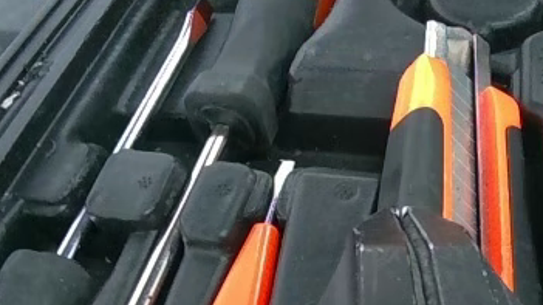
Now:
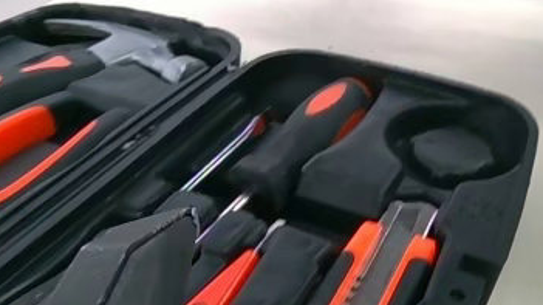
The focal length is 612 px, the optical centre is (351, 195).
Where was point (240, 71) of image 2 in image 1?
out of view
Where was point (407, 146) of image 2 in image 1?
[421, 3]
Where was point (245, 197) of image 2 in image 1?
[218, 137]
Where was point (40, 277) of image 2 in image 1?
out of view
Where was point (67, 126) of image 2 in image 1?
out of view
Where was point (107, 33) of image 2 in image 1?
out of view
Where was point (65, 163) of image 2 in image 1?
out of view
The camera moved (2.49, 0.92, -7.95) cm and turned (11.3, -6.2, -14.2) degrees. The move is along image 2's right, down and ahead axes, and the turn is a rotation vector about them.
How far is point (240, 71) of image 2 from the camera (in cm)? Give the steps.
In image 1: out of view, so can't triangulate
Depth by eye ≈ 28.9 cm
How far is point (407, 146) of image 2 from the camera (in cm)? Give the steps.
In image 1: (421, 3)
Lens distortion: small
Without the rotation = (421, 3) rotated by (-11.3, 6.2, 14.2) degrees = (515, 156)
Parallax in x = 515 - 407 = 108 px
Pixels from centre = 515 - 351 = 164 px
Depth = (focal length * move right - pixels from centre * move ahead) / parallax = (612 * 2.49 - 164 * (-7.95)) / 108 = (1523.88 - (-1303.8)) / 108 = 2827.68 / 108 = 26.2 cm
